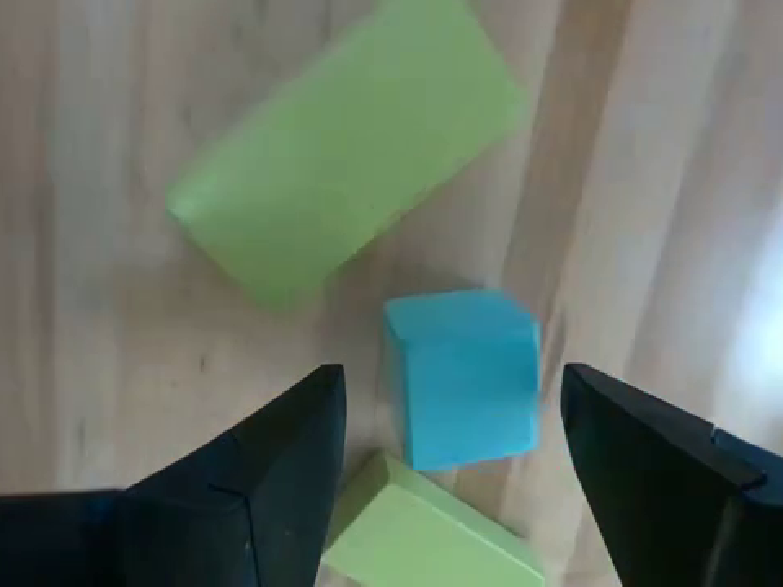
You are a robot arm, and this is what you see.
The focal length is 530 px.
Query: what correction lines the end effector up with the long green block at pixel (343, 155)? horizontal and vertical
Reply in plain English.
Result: 2.2 cm to the left and 4.6 cm up, roughly.
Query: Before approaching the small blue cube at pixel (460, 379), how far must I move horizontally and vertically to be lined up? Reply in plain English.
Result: Adjust 0.0 cm to the left and 0.4 cm up.
